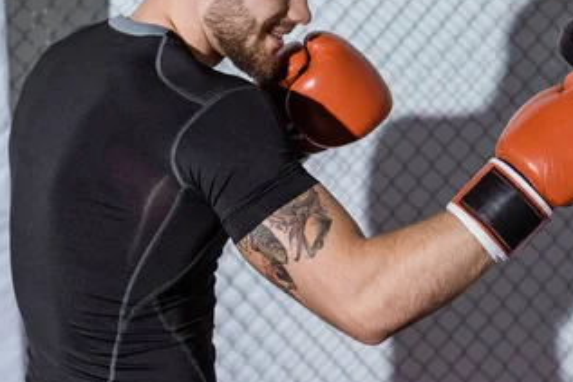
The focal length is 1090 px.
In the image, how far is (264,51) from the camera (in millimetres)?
1656

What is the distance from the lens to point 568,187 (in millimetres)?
1500

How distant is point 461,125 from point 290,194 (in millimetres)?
1755

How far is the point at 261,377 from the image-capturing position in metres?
3.06

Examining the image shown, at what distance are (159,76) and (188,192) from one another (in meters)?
0.16

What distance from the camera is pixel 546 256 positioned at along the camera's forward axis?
10.3 feet

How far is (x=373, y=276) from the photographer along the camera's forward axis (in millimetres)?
1366

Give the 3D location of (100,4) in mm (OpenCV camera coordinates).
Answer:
(-490, -490, 2895)

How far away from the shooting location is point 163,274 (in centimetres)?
150

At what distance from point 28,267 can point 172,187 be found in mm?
297

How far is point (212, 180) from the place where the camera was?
4.56ft

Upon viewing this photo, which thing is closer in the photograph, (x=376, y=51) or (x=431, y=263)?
(x=431, y=263)

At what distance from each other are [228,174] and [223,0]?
1.11 feet

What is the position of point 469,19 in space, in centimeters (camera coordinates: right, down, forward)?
(50, -47, 300)

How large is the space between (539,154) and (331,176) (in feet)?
4.98

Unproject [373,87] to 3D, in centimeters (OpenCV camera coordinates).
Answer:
(16, -19, 197)

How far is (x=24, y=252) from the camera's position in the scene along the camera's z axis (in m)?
1.60

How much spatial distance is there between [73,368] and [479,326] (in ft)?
5.99

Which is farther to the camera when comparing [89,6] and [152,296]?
[89,6]

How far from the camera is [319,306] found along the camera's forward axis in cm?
141
